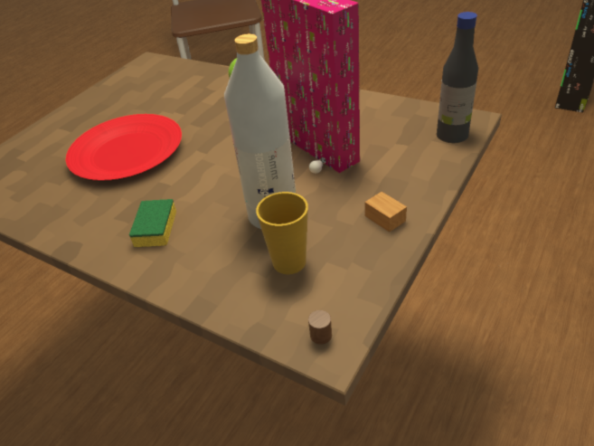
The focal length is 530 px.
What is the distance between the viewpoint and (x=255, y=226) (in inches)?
35.68

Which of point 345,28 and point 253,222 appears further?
point 253,222

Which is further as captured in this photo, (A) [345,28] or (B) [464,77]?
(B) [464,77]

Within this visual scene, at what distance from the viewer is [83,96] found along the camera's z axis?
4.385 ft

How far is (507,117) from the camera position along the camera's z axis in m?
2.551

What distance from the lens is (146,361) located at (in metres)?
1.689

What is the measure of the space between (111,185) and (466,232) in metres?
1.393

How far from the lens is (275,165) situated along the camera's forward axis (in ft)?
2.672

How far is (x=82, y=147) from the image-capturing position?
1.124 m

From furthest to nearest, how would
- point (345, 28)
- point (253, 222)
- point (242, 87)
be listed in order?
1. point (253, 222)
2. point (345, 28)
3. point (242, 87)

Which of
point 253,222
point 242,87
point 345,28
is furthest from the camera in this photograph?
point 253,222

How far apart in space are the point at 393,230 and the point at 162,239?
14.99 inches

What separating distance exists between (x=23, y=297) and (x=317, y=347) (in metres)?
1.626

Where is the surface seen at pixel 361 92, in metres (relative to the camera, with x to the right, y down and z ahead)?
(0.144, -0.293, 1.214)

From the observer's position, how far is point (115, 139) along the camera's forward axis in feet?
3.789

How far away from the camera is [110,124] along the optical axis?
1180 millimetres

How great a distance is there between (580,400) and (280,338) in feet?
3.746

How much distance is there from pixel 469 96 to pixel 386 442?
93.8cm

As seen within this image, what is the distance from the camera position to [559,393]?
1502 millimetres

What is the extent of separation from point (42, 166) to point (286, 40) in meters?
0.584

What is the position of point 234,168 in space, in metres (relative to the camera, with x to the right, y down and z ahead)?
(-0.122, -0.106, 1.039)

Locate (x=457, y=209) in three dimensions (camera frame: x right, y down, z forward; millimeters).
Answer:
(620, -52, 2103)
